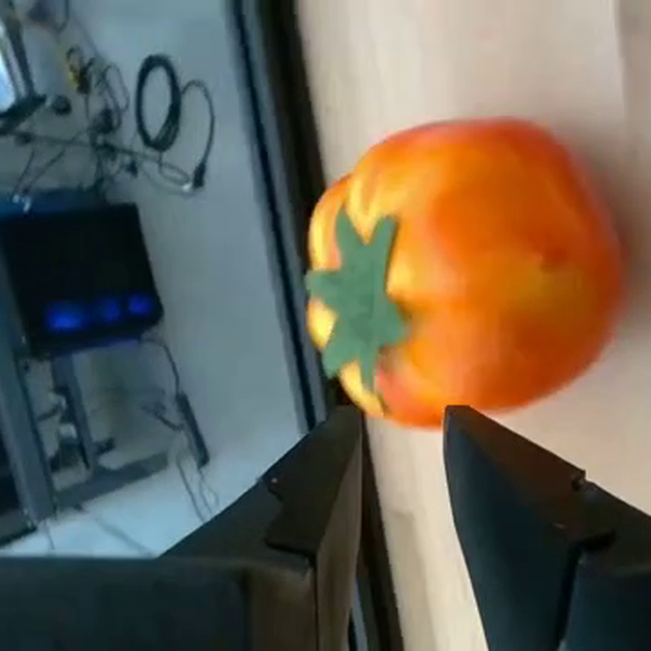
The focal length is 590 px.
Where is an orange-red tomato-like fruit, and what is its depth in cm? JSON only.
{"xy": [505, 268], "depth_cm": 11.6}
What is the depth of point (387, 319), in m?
0.125
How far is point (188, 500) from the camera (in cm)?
241.9
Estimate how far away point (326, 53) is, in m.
0.206
